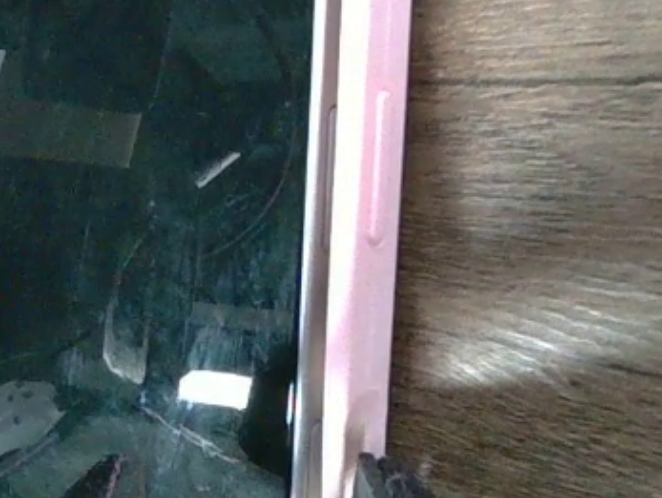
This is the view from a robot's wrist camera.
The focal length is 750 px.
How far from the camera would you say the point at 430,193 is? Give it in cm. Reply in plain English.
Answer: I'd estimate 9.5 cm.
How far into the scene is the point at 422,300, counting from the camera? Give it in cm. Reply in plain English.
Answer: About 9.8 cm.
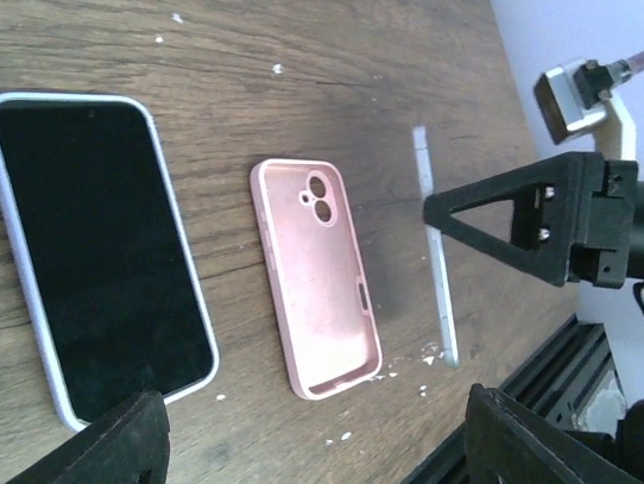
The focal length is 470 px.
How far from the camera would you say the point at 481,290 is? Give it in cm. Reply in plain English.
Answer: I'd estimate 46.7 cm.
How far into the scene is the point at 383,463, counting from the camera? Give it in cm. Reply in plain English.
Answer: About 32.0 cm.
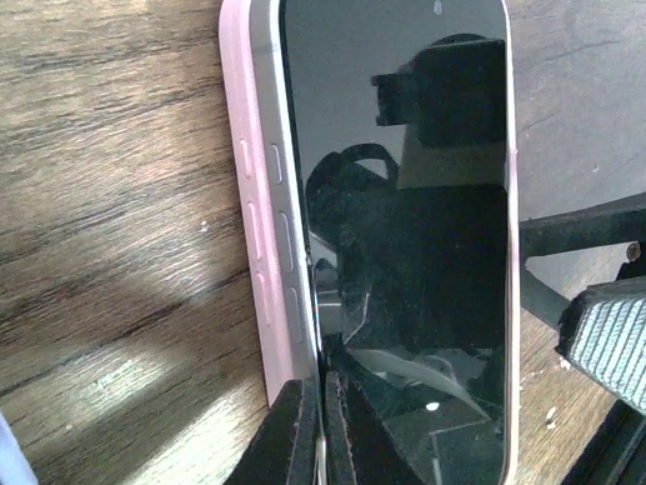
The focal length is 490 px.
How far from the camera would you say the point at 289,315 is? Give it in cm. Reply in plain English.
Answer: I'd estimate 9.6 cm.
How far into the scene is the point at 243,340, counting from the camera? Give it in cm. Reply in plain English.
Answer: About 10.4 cm.
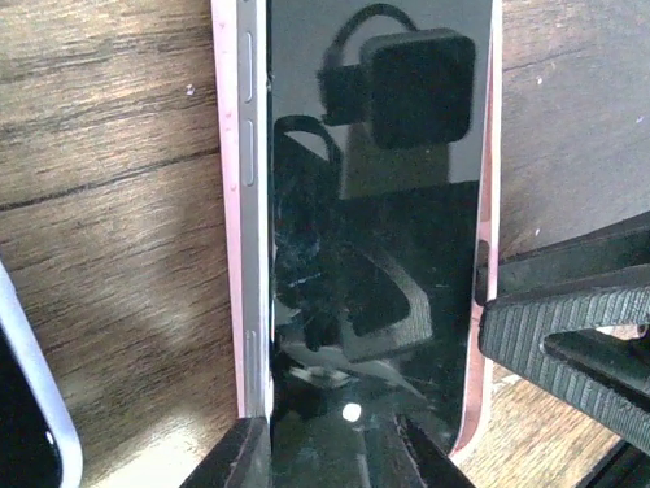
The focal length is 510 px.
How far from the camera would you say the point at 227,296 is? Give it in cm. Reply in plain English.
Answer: I'd estimate 11.0 cm.
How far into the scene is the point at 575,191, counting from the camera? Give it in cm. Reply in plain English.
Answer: About 18.6 cm.
